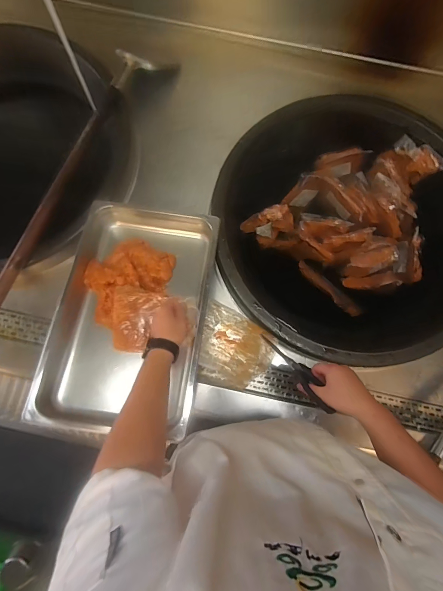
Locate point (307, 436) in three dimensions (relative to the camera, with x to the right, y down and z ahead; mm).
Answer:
(133, 216, 461)

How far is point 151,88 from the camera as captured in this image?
37.18 inches

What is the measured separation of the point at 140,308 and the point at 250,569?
1.837 ft

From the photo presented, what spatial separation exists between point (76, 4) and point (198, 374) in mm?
1087

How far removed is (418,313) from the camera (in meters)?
0.789

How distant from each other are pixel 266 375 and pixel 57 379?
1.595 ft

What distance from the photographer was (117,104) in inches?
34.54

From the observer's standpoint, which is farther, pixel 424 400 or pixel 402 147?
pixel 402 147

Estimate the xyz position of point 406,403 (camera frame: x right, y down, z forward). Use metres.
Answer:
(0.476, 0.276, 0.766)

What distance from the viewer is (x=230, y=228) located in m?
0.813

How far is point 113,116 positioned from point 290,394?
91.8 centimetres

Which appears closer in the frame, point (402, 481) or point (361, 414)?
point (402, 481)

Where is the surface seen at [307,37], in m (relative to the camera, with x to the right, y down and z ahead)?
(0.291, -0.866, 1.026)

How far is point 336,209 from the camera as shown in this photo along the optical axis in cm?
88.3

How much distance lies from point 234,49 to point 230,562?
4.209 ft

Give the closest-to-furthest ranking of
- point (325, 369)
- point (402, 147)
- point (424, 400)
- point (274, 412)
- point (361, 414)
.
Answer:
point (361, 414)
point (325, 369)
point (274, 412)
point (424, 400)
point (402, 147)

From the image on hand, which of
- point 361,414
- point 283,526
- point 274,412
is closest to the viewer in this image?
point 283,526

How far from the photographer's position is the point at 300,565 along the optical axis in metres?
0.237

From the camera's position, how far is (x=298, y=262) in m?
0.896

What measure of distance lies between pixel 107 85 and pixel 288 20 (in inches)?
25.37

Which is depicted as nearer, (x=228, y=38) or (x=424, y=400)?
(x=424, y=400)

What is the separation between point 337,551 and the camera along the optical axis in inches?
9.95

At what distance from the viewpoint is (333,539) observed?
0.268m
